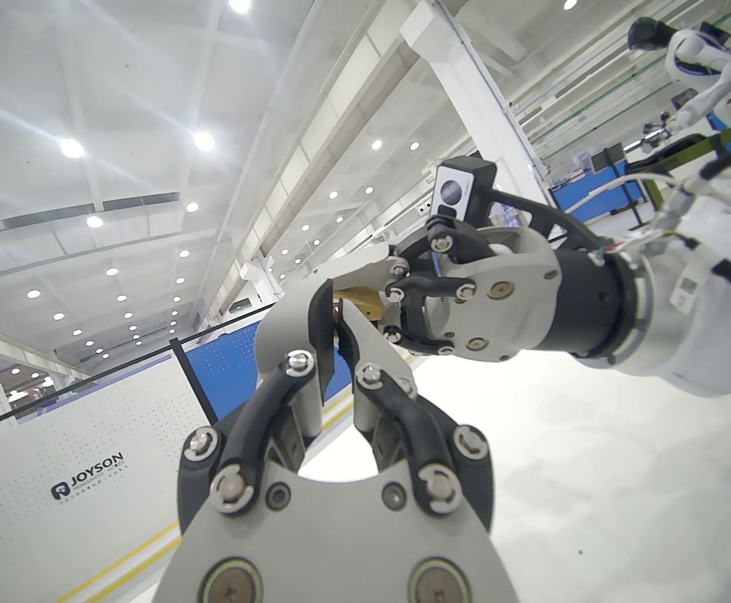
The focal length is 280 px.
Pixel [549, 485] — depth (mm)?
It's about 246 mm away.

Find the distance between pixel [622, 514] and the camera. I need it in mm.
Estimated at 186 mm.

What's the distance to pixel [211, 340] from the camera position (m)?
The camera is 2.064 m from pixel [211, 340].

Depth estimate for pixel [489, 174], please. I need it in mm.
That's 191 mm.

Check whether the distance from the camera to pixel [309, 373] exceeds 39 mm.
yep

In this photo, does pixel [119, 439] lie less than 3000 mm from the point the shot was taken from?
yep

